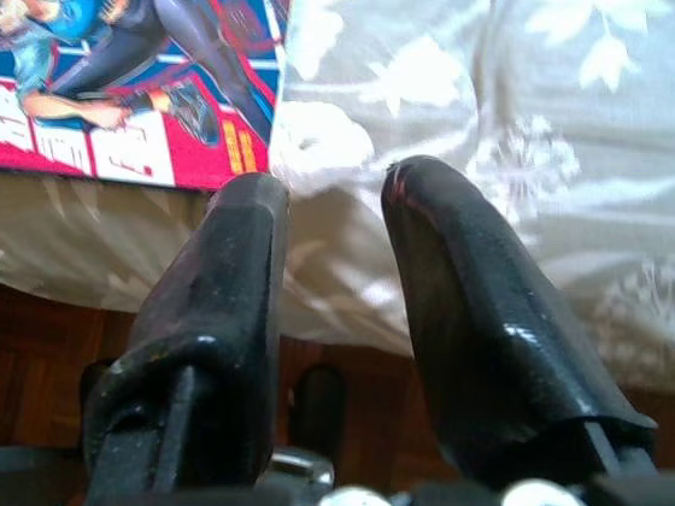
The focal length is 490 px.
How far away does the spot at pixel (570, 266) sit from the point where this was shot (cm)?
Approx. 25.8 cm.
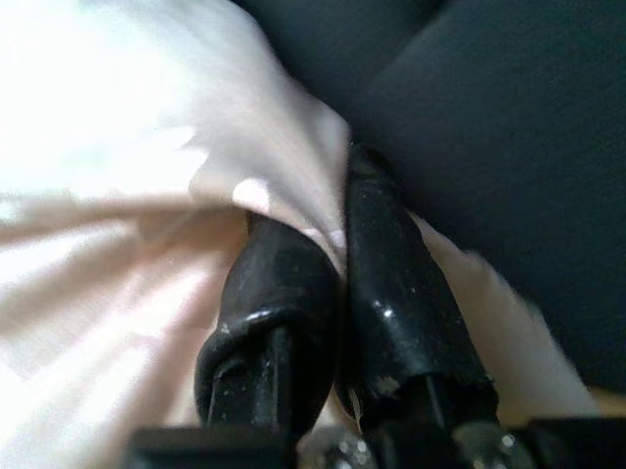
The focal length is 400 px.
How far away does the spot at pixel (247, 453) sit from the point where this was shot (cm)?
Approx. 4.7 cm.
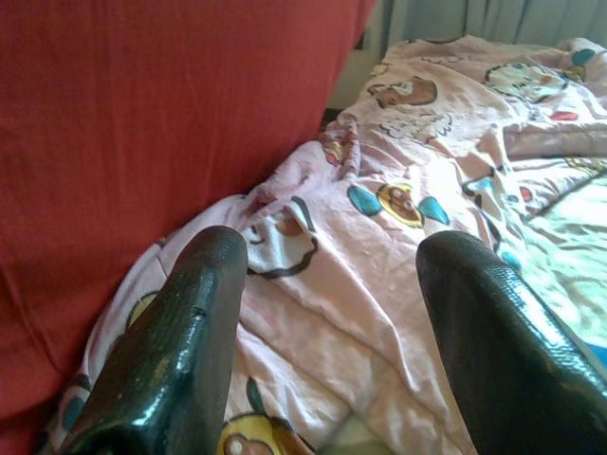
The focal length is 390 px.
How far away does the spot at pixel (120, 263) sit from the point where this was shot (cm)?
Approx. 38.9 cm.
